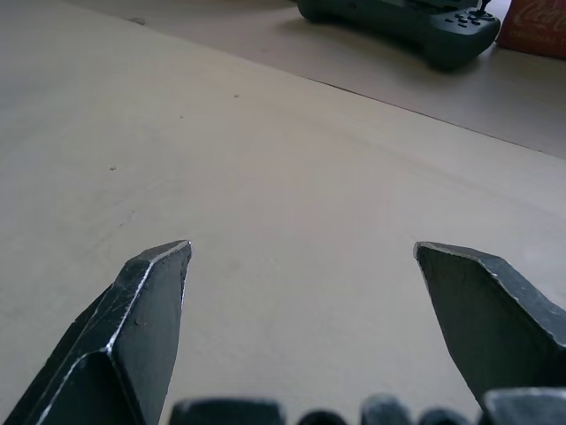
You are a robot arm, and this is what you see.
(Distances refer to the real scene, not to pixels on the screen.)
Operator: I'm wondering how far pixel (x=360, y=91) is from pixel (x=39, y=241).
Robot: 24.5 cm.
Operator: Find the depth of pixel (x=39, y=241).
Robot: 17.9 cm.
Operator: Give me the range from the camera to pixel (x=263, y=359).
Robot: 13.5 cm.
